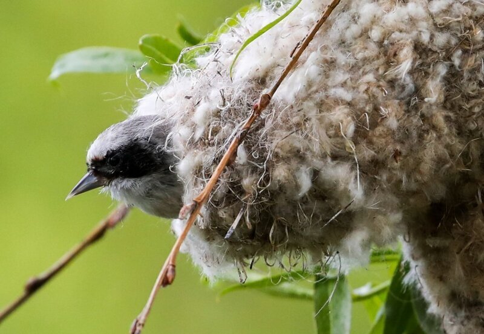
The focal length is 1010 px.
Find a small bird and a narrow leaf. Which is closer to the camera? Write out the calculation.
Small bird: pixel (134, 167), depth ≈ 26.5 cm
Narrow leaf: pixel (267, 281), depth ≈ 29.4 cm
Depths: 26.5 < 29.4
Closer to the camera: small bird
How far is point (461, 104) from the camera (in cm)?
23.0
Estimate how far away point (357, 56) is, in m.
0.232
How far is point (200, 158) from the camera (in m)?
0.236
